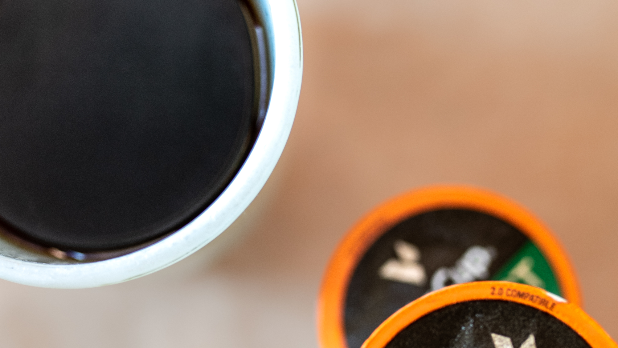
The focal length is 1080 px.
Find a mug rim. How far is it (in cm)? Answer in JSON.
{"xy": [240, 178], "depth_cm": 15.6}
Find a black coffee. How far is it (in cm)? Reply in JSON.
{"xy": [95, 84], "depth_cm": 19.1}
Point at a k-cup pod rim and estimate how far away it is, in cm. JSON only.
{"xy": [399, 214], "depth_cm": 22.3}
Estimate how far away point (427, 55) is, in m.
0.239
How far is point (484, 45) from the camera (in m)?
0.239
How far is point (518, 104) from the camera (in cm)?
23.9
